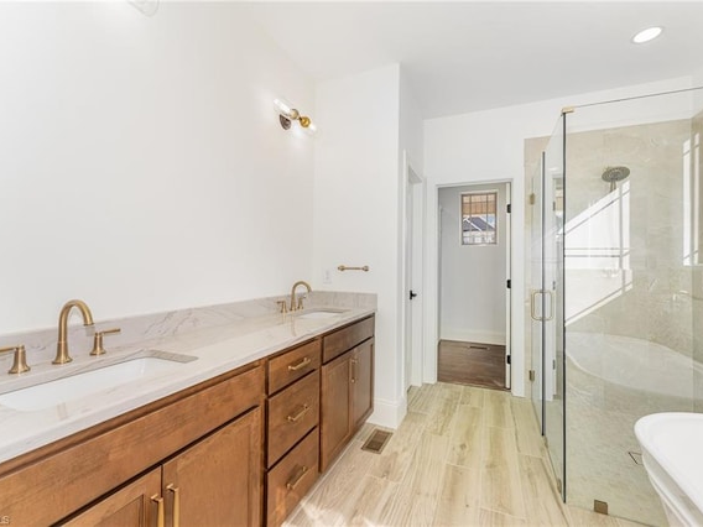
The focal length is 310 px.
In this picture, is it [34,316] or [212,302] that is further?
[212,302]

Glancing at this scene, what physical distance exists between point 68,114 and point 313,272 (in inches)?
71.8

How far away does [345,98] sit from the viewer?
8.69 feet

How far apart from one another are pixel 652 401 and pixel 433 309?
1.74 meters

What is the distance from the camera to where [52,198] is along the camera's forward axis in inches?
44.2

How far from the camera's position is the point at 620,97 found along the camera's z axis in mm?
2752

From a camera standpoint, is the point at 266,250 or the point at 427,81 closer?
the point at 266,250

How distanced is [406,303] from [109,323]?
2092 millimetres

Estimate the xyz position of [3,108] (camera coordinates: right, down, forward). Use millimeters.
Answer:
(-1115, -497, 1005)

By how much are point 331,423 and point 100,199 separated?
1.59m

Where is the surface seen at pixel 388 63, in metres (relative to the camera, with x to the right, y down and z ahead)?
(0.29, -1.58, 2.47)

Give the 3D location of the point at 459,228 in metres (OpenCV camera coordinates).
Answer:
(1.73, -0.56, 4.98)

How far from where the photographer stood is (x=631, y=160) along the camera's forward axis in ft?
7.96

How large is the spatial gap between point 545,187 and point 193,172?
8.57 feet

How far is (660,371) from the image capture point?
2226 millimetres

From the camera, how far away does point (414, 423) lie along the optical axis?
8.13ft

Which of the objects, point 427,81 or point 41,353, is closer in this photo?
point 41,353

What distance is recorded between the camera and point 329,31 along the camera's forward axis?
2125 millimetres

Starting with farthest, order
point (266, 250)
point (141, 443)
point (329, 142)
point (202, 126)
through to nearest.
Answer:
1. point (329, 142)
2. point (266, 250)
3. point (202, 126)
4. point (141, 443)

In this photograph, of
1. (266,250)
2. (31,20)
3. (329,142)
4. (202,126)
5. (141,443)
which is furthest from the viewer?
(329,142)

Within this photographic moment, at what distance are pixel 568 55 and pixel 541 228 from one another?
1.31 meters

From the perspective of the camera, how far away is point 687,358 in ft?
7.35

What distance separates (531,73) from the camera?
2582mm
